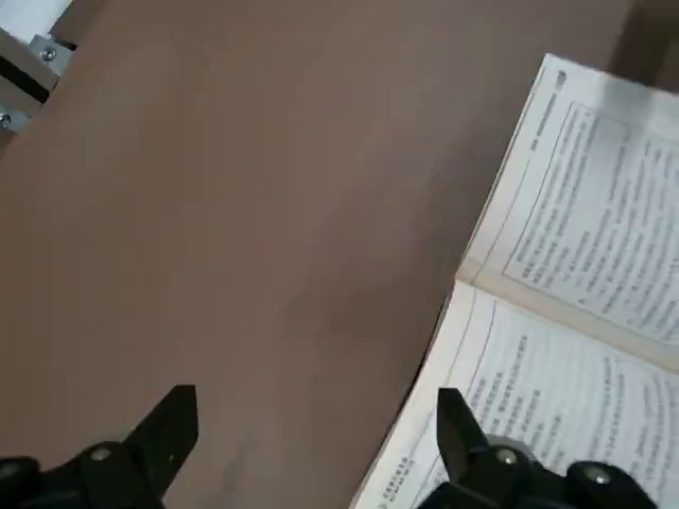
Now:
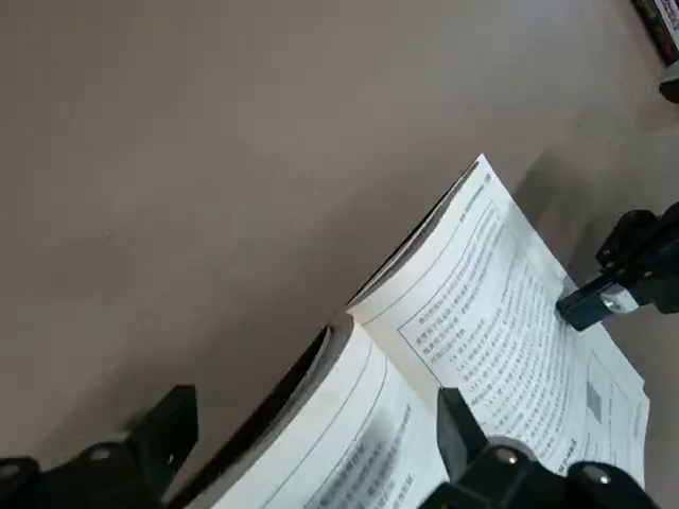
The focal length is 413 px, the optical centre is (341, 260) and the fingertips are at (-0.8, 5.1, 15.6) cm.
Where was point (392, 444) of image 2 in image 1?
[511, 371]
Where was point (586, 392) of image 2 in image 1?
out of view
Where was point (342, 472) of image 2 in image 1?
[471, 402]
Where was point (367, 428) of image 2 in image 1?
[483, 366]
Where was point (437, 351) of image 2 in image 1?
[547, 276]
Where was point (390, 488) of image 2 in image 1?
[520, 402]
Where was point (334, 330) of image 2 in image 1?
[446, 296]
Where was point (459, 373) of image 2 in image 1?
[578, 288]
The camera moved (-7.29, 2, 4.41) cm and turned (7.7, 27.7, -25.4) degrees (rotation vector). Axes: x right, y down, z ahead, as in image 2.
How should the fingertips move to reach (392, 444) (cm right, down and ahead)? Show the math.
Same point in image 1: (511, 371)
Lens distortion: small
With the camera's turn undone = (511, 371) rotated by (-7.7, -27.7, 25.4) degrees = (236, 445)
Disparity in x = 236 - 392 = -156 px
Pixels from centre = 236 - 341 = -105 px
Depth = (focal length * move right - pixels from centre * move ahead) / disparity = (413 * (-7.29) - (-105) * 4.41) / (-156) = (-3010.77 - (-463.05)) / (-156) = -2547.72 / (-156) = 16.3 cm
Right of the camera = (x - centre x) * depth / focal length = (392 - 341) * 16.3 / 413 = 2.0 cm
Down from the camera = (y - centre y) * depth / focal length = (444 - 260) * 16.3 / 413 = 7.3 cm
Offset = (right, down, depth) - fingertips = (2.0, 7.3, 16.3) - (-0.8, 5.1, 15.6) = (2.8, 2.2, 0.7) cm
Between the fingers? no
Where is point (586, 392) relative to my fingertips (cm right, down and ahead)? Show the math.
Same point in image 1: out of view, so can't triangulate
Depth: about 28.1 cm
Right of the camera: about 16.9 cm
Down from the camera: about 9.1 cm
Offset = (right, down, depth) - fingertips = (16.9, 9.1, 28.1) - (-0.8, 5.1, 15.6) = (17.7, 4.0, 12.5) cm
Between the fingers? no
